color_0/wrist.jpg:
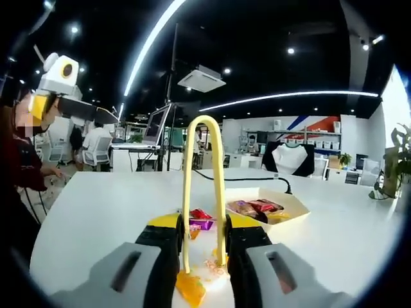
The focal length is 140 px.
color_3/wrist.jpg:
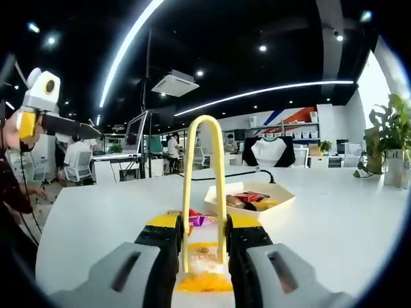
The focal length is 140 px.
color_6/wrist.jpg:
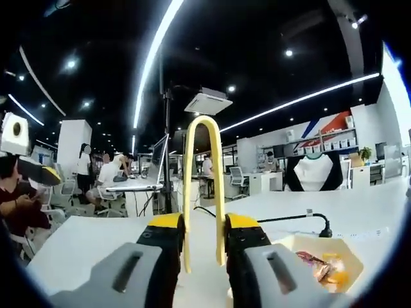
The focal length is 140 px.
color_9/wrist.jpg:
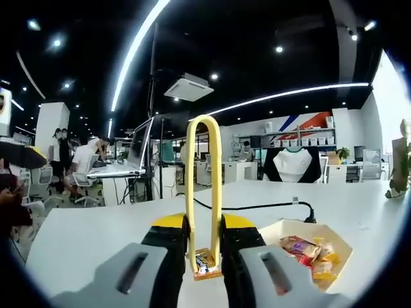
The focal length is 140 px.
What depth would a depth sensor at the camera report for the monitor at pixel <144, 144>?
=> approximately 0.55 m
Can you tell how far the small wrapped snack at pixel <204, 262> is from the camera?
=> approximately 0.10 m
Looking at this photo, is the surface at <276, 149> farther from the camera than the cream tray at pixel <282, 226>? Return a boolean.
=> true
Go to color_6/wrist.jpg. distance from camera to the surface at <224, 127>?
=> approximately 5.02 m
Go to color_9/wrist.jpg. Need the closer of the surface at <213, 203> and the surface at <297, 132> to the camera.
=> the surface at <213, 203>
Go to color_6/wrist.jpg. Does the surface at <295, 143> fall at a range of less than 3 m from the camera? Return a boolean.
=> false
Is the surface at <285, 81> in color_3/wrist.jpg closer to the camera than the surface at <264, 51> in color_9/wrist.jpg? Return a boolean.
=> false
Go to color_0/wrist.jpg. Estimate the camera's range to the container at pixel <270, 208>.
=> approximately 0.23 m
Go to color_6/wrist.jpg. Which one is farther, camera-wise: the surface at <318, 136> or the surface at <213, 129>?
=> the surface at <318, 136>
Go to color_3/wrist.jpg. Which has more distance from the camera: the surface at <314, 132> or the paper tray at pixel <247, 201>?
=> the surface at <314, 132>
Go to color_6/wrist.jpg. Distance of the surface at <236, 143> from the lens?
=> approximately 6.01 m
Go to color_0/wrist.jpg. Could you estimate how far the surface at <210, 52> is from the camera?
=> approximately 2.30 m
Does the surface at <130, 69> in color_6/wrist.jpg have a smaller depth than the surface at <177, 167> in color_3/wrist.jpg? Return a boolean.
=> true
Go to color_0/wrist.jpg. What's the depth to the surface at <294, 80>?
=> approximately 2.56 m
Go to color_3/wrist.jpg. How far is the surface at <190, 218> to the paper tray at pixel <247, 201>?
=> approximately 0.12 m
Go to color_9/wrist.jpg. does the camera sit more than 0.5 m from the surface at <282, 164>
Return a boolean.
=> true
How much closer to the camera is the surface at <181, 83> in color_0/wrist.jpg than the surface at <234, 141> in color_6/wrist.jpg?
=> 2.88 m
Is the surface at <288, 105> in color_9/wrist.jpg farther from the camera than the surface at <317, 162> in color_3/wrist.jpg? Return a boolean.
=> true
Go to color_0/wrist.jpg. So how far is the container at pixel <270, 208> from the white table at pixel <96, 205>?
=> approximately 0.35 m
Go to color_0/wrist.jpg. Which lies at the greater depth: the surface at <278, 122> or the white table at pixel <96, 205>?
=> the surface at <278, 122>
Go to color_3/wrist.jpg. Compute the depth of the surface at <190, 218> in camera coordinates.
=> approximately 0.20 m
